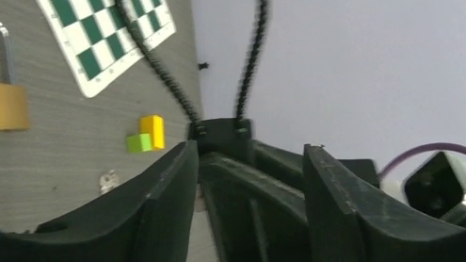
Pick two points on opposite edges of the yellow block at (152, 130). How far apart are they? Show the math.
Physical span ≈ 5.4 cm
Edges: (152, 115), (152, 149)
Apparent span = 149 - 115 = 34 px
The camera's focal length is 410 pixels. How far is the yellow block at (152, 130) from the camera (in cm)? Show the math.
Distance from the camera = focal length * physical span / apparent span = 410 * 5.4 / 34 = 65.1 cm
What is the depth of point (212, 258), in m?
0.78
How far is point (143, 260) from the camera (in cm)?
7.2
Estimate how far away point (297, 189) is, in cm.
23.2
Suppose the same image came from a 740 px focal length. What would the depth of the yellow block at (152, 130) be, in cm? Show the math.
Distance from the camera = focal length * physical span / apparent span = 740 * 5.4 / 34 = 117.5 cm
